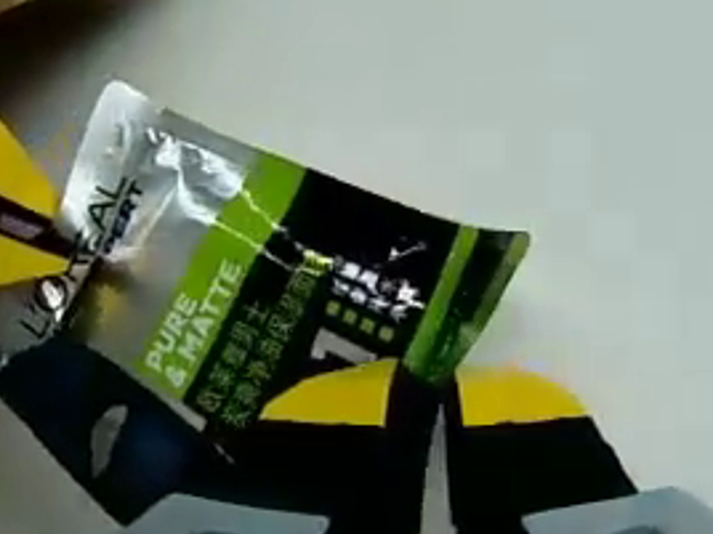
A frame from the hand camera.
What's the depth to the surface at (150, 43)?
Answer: 21.7 centimeters
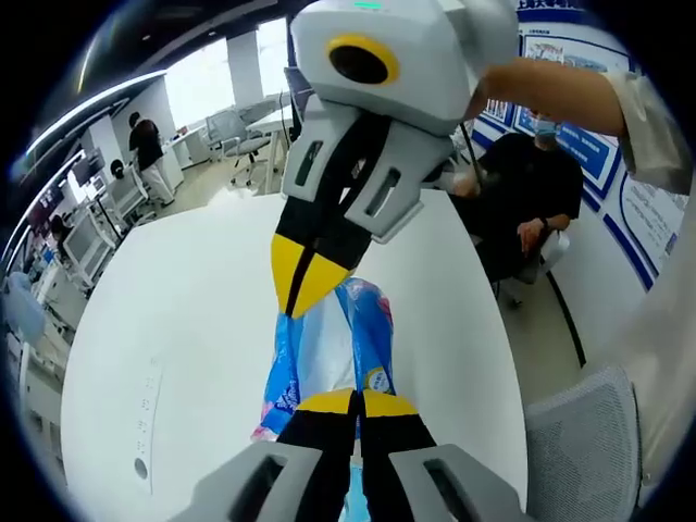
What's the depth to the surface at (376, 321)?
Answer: 13.8 centimeters
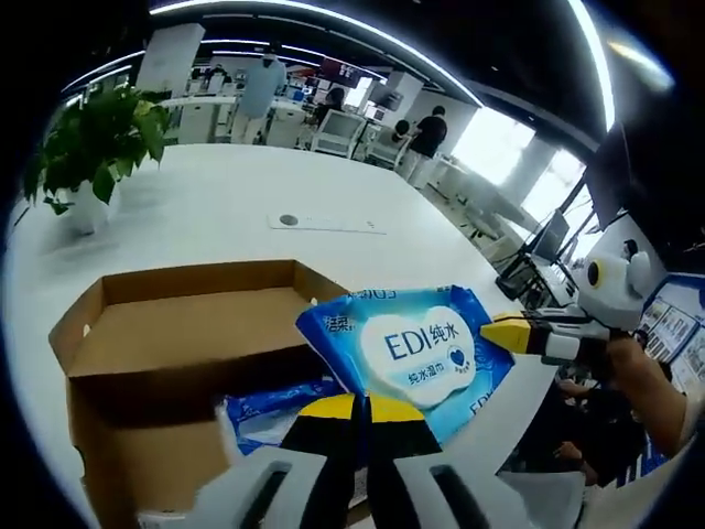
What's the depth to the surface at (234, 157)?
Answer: 59.3 centimeters
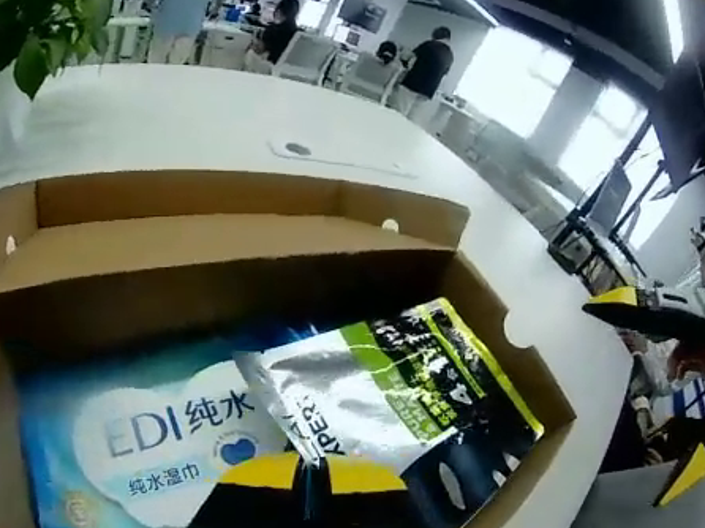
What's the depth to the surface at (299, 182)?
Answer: 31.7 centimeters
